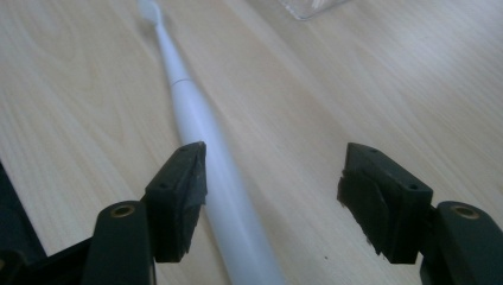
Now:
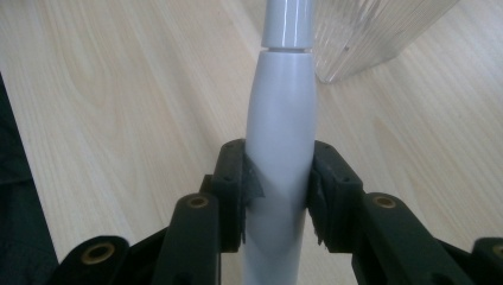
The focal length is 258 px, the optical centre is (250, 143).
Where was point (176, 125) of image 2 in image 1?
[159, 69]
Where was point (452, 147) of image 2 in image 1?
[428, 62]
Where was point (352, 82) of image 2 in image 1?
[326, 17]
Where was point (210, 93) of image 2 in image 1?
[190, 37]
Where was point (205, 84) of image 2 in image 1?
[184, 30]
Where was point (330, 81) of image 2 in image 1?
[306, 18]
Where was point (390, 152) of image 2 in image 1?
[376, 72]
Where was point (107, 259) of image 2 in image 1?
on the gripper
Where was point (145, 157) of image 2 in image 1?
[128, 102]
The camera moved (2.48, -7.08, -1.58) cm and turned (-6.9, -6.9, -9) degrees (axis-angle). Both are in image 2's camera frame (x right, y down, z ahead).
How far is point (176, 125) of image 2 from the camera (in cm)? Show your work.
Same point in image 1: (159, 69)
Lens distortion: small
Without the rotation = (159, 69) rotated by (6.9, 6.9, 9) degrees = (204, 26)
Shift in y = 26 - 125 = -99 px
Pixels from centre = 26 - 143 = -117 px
Depth = (focal length * move down - pixels from centre * move ahead) / shift = (258 * (-7.08) - (-117) * (-1.58)) / (-99) = (-1826.64 - 184.86) / (-99) = -2011.5 / (-99) = 20.3 cm
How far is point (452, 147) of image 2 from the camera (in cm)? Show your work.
Same point in image 1: (428, 62)
Lens distortion: small
Without the rotation = (428, 62) rotated by (6.9, 6.9, 9) degrees = (503, 52)
Shift in y = 52 - 147 = -95 px
Pixels from centre = 52 - 143 = -91 px
Depth = (focal length * move down - pixels from centre * move ahead) / shift = (258 * (-7.08) - (-91) * (-1.58)) / (-95) = (-1826.64 - 143.78) / (-95) = -1970.42 / (-95) = 20.7 cm
